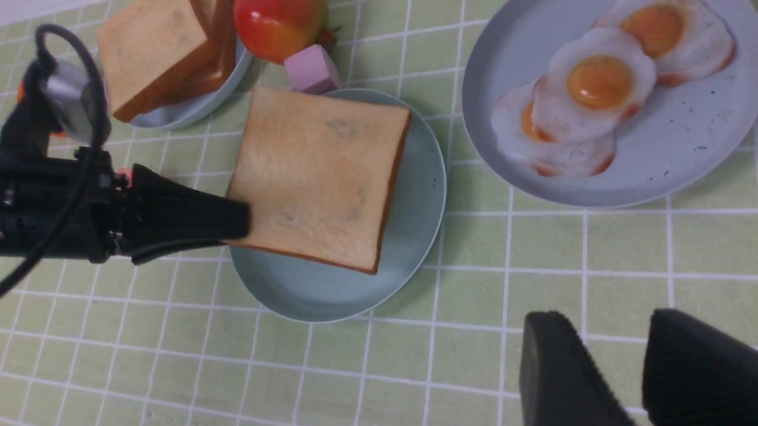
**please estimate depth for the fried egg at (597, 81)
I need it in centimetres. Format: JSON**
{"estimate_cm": 34.9}

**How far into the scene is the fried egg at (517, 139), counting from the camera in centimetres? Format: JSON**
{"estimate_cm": 37.5}

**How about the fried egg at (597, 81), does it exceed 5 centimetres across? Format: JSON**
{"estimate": true}

